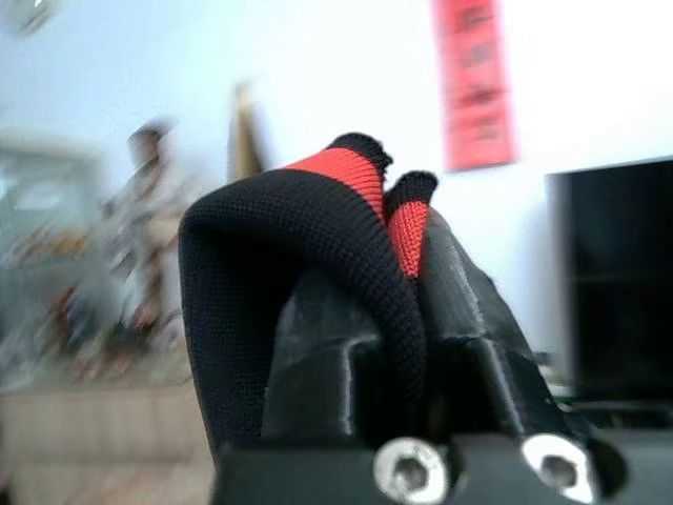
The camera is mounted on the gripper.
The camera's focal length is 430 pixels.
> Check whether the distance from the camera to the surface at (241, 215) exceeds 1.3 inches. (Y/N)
Y
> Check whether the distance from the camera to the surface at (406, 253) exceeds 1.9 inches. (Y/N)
Y
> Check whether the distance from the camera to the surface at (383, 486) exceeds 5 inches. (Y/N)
N
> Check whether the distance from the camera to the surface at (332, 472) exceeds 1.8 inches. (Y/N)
Y
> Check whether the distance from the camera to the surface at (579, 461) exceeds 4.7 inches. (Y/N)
N
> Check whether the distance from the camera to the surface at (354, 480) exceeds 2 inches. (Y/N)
Y
